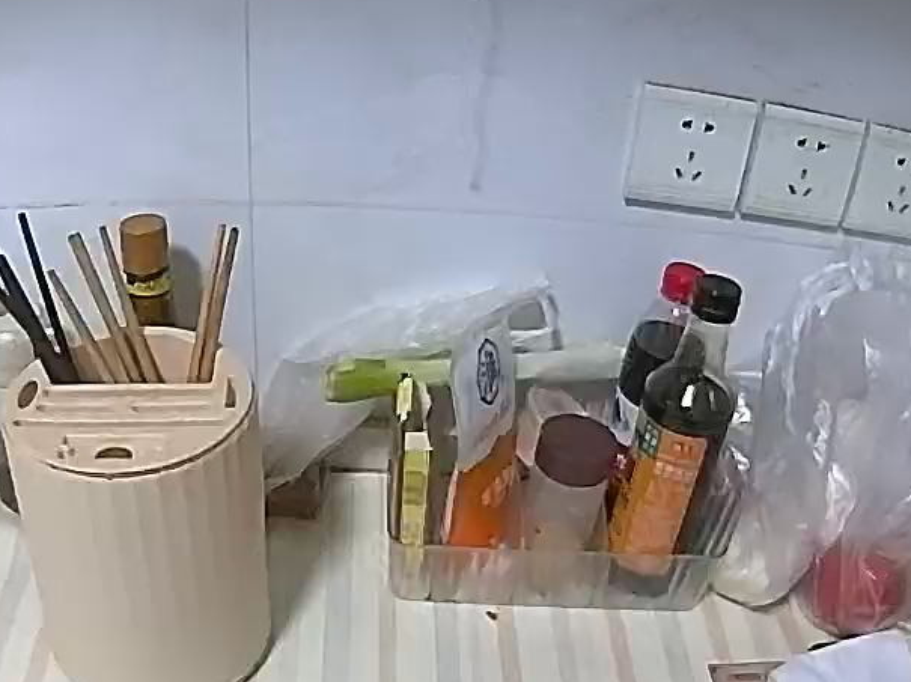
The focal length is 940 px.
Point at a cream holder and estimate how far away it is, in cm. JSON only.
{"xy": [149, 535], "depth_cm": 48.2}
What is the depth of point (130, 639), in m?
0.532
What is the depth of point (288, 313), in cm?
69.1
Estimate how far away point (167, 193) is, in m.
0.628
